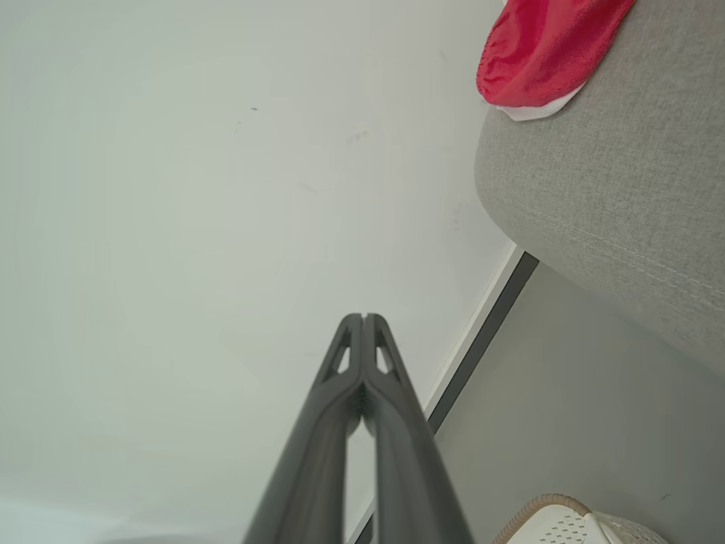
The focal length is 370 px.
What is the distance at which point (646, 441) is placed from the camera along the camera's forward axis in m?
0.452

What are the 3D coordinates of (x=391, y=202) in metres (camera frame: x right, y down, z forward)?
(0.050, -0.124, 0.665)

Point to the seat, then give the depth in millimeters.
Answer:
[678, 188], 175 millimeters

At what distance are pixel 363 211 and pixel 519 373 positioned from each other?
1.454ft

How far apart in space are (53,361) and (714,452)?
1058mm

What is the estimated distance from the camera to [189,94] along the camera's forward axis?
57.7 cm

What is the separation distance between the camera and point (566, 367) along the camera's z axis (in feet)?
2.020

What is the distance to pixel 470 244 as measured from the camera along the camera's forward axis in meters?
0.710

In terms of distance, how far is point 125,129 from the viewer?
582 millimetres

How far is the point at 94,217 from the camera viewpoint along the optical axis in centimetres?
62.1

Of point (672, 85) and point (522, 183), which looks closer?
point (672, 85)

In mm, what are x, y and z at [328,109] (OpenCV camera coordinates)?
(-55, -257, 605)

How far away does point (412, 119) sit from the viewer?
622 mm

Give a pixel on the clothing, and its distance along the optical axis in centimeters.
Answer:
(544, 49), 24.6 centimeters

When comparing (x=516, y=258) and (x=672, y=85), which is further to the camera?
(x=516, y=258)

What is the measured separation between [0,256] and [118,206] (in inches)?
9.23

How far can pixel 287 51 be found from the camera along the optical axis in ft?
1.873

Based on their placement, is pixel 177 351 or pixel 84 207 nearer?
pixel 84 207

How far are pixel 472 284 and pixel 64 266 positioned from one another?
2.469 feet
